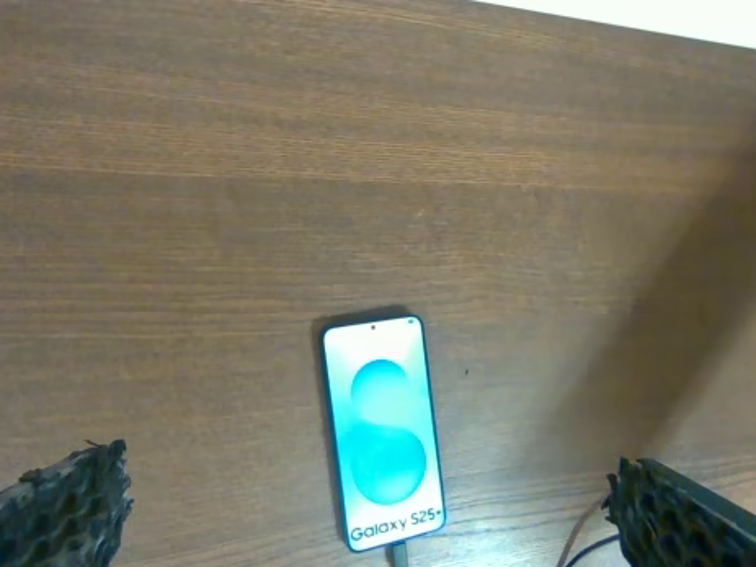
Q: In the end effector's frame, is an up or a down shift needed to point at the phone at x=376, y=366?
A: down
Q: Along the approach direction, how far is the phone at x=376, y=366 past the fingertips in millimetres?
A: 241 millimeters
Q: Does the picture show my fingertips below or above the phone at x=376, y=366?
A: below
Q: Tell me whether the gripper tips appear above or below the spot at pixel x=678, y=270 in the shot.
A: below
